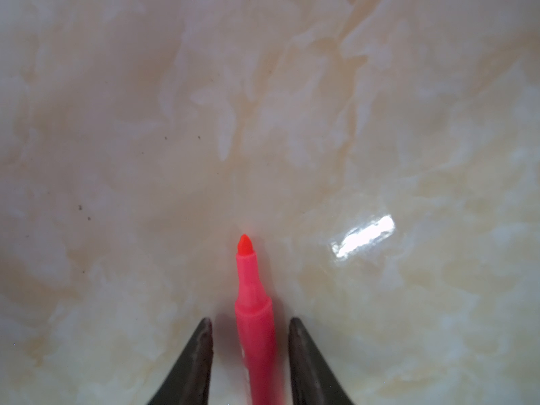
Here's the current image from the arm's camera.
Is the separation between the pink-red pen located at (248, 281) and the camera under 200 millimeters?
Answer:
yes
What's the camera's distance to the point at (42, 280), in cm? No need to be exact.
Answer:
10
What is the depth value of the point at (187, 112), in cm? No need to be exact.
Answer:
9
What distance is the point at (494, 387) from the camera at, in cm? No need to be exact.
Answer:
10
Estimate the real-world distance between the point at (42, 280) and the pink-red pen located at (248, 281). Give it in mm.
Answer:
98
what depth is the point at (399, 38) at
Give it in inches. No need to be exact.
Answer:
3
